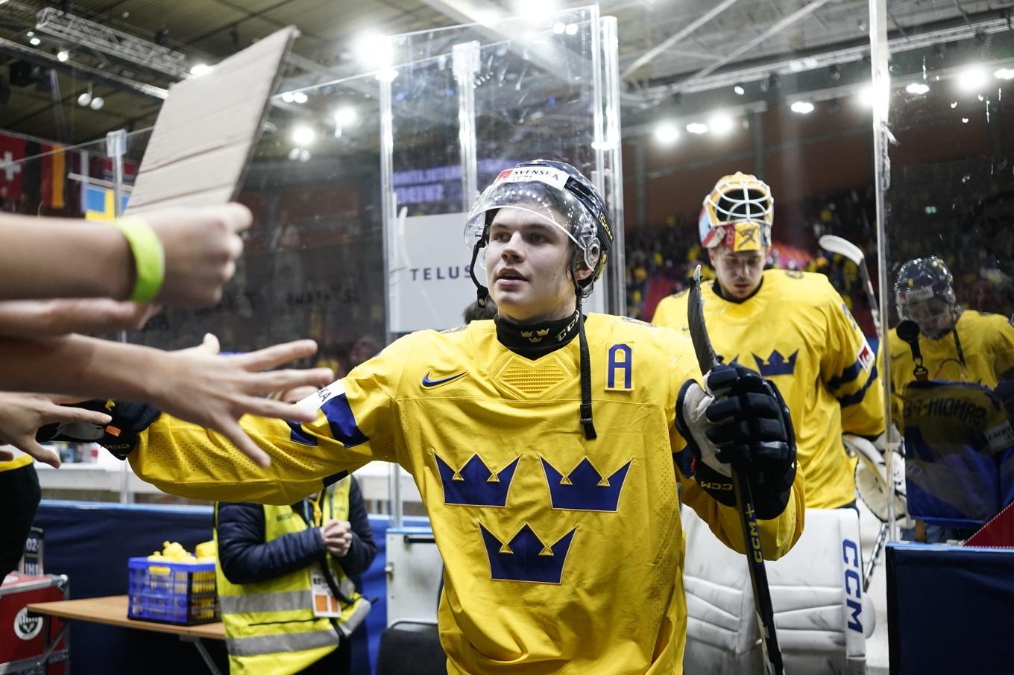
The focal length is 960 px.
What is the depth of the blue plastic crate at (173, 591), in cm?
414.5
